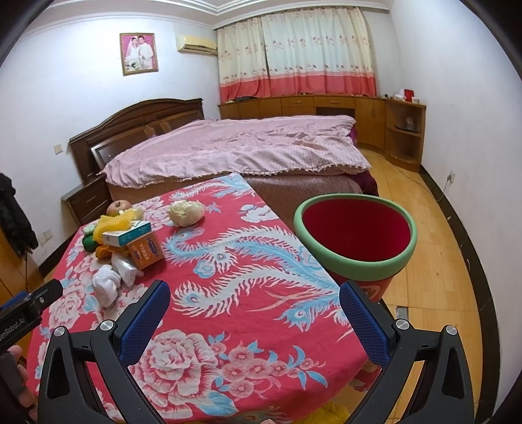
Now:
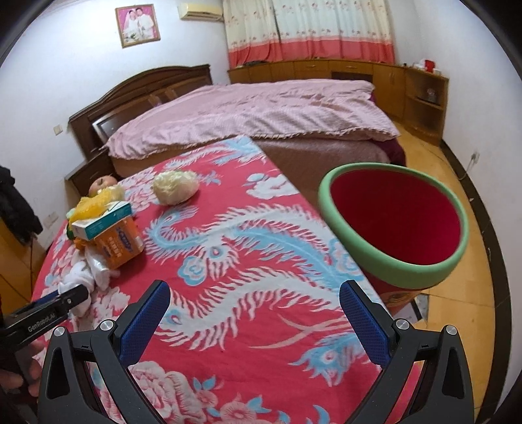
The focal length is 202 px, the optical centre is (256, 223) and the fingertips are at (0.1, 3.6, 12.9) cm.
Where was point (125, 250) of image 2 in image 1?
[152, 254]
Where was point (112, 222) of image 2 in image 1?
[139, 235]
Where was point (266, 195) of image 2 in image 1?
[255, 220]
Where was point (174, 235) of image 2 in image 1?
[188, 247]
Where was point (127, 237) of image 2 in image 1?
[155, 245]
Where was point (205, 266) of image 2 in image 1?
[214, 265]
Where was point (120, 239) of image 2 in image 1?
[149, 246]
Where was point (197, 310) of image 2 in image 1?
[210, 292]
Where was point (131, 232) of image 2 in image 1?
[157, 242]
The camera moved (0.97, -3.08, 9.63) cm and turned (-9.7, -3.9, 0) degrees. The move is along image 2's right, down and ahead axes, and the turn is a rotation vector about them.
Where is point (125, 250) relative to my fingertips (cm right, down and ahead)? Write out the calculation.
Same point in image 1: (152, 254)
Lens distortion: too large to triangulate
Depth by eye ≈ 19.1 cm
Right of the camera ≈ -14.8 cm
Down from the camera ≈ 3.0 cm
Offset = (right, down, depth) − fingertips = (-14.8, 3.0, 19.1) − (0.1, 3.6, 12.9) = (-14.9, -0.6, 6.2) cm
Would the fingertips close on that exact spot? no
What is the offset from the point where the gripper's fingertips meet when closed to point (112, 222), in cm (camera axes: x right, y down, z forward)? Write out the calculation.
Same point in image 1: (139, 235)
Lens distortion: too large to triangulate
Depth by eye ≈ 22.1 cm
Right of the camera ≈ -19.4 cm
Down from the camera ≈ -0.1 cm
Offset = (right, down, depth) − fingertips = (-19.4, -0.1, 22.1) − (0.1, 3.6, 12.9) = (-19.5, -3.7, 9.2) cm
Would the fingertips close on that exact spot? no
